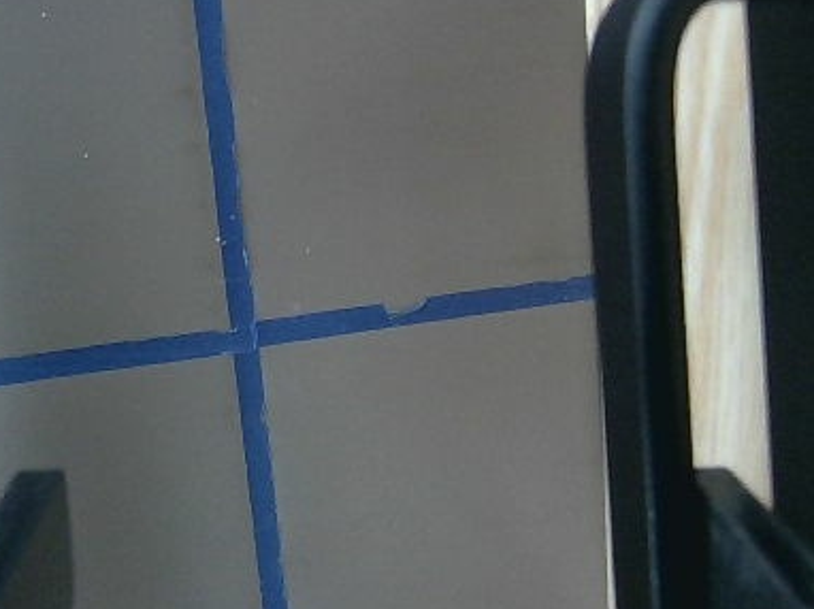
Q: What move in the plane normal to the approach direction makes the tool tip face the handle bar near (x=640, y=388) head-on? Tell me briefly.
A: Just 0.035 meters right and 0.026 meters up.
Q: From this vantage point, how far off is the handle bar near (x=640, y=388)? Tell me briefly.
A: 0.133 meters, roughly.
